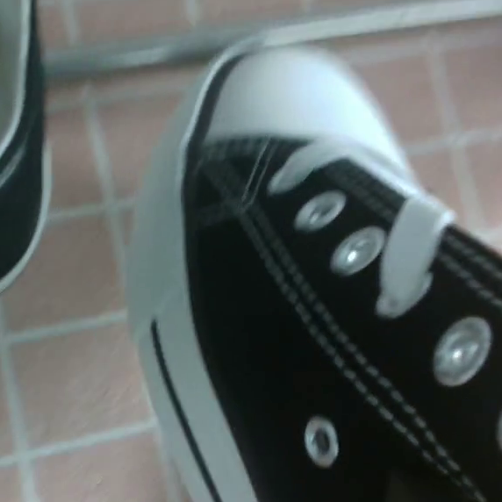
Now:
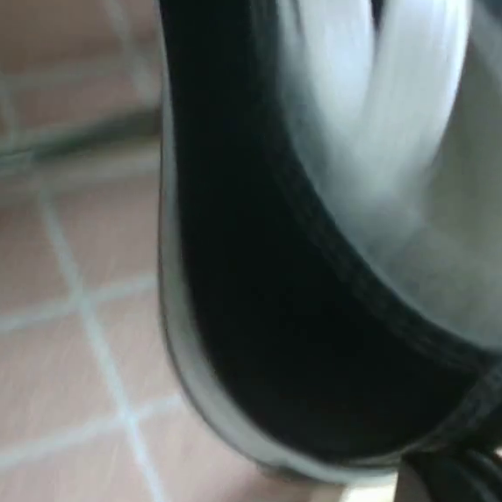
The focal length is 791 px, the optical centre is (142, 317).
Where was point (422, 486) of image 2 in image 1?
on the gripper
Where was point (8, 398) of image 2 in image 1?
[39, 283]
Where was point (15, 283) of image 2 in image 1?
[55, 184]
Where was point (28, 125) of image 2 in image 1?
[82, 41]
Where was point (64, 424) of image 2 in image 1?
[85, 311]
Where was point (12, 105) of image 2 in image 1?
[70, 21]
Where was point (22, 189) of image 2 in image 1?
[71, 100]
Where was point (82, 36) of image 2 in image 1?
out of view
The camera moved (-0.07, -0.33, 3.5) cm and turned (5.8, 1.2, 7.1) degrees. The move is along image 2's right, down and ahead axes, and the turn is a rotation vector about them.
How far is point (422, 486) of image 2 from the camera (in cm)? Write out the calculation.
In image 1: it moves with the camera, so can't triangulate
Estimated depth ≈ 10.5 cm
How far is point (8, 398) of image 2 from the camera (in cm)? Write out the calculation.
In image 1: (39, 283)
Lens distortion: small
With the camera's turn undone = (39, 283) rotated by (-5.8, -1.2, -7.1) degrees = (23, 377)
Parallax in y = 377 − 398 = -21 px
Pixels from centre = 377 − 317 = 60 px
Depth = (focal length × move down − pixels from centre × move ahead) / parallax = (791 × (-0.33) − 60 × 3.5) / (-21) = (-261.03 − 210) / (-21) = -471.03 / (-21) = 22.4 cm
